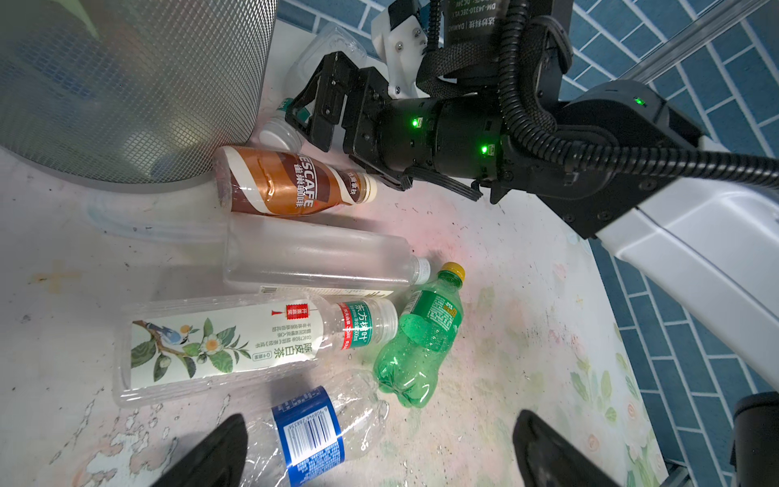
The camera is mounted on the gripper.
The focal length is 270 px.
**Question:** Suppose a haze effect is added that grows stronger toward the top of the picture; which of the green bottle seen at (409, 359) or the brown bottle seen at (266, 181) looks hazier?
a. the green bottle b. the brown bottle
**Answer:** b.

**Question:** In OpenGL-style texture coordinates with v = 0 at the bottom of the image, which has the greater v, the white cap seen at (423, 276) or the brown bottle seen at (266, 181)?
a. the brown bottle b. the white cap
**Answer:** a.

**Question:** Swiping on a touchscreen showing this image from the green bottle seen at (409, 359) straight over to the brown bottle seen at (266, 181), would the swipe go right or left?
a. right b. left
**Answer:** b.

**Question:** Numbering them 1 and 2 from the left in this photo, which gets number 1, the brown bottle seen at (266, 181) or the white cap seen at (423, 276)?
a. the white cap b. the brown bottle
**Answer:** b.

